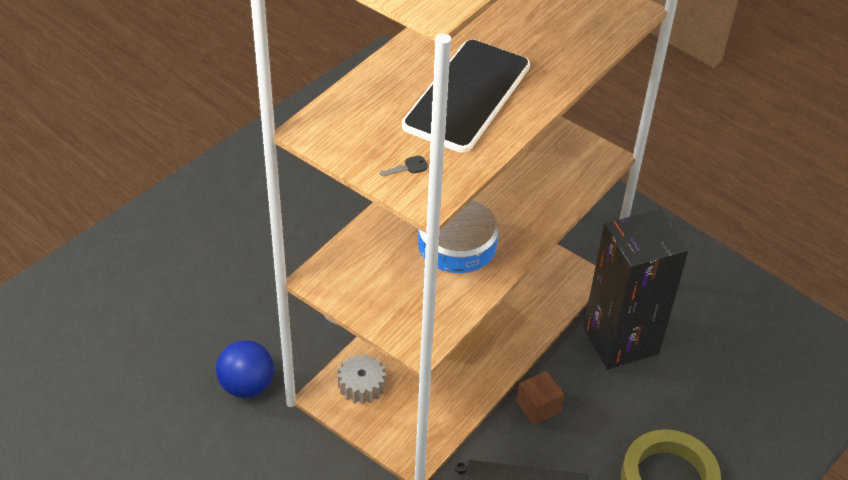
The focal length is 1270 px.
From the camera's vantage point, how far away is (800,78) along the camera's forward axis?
3318mm

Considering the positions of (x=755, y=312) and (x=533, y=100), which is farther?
(x=755, y=312)

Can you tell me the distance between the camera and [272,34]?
3.371m

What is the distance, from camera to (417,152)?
45.34 inches

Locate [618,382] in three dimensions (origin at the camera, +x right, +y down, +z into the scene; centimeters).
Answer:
(23.3, 17.1, 151.5)

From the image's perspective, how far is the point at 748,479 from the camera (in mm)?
1431

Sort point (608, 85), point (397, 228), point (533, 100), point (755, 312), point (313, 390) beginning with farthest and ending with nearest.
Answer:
1. point (608, 85)
2. point (755, 312)
3. point (313, 390)
4. point (397, 228)
5. point (533, 100)

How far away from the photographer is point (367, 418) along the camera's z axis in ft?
4.797

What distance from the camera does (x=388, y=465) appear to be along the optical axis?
1421mm

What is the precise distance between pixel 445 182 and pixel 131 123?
2.144 m

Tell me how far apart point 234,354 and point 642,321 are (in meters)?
0.474

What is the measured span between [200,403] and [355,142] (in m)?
0.469

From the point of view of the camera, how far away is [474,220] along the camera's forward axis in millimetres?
1339

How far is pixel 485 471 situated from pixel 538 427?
0.108 m

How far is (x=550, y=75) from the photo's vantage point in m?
1.229

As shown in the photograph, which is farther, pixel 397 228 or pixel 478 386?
pixel 478 386

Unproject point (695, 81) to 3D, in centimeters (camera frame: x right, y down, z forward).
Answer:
(70.7, -41.3, 329.7)
